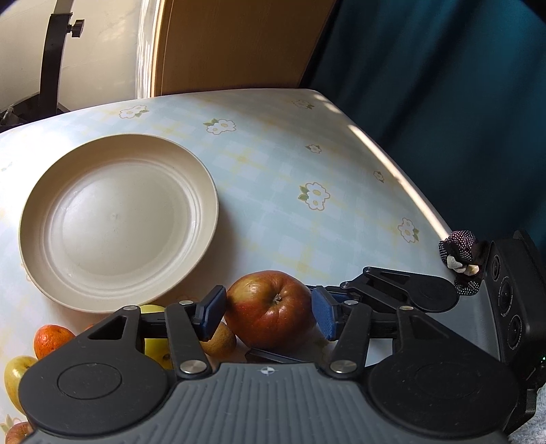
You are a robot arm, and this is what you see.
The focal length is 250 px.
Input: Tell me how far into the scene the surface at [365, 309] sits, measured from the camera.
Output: Close to 9.6 cm.
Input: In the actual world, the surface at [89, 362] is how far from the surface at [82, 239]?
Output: I'd say 17.6 cm.
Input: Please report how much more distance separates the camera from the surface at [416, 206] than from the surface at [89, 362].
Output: Around 31.3 cm deeper.
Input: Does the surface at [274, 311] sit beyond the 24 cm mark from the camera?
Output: No
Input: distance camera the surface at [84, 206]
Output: Depth: 19.8 cm.
